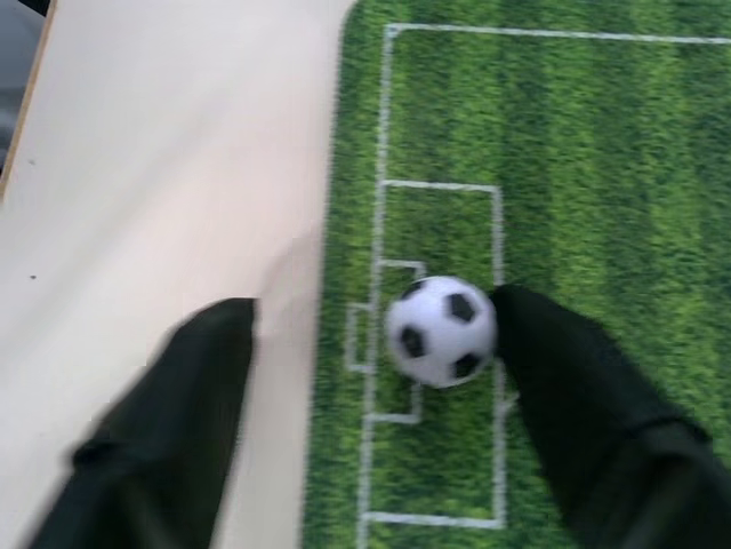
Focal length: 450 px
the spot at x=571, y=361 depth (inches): 3
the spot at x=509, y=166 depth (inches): 4
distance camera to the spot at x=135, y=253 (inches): 4
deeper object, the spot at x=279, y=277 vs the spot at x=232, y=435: spot at x=279, y=277
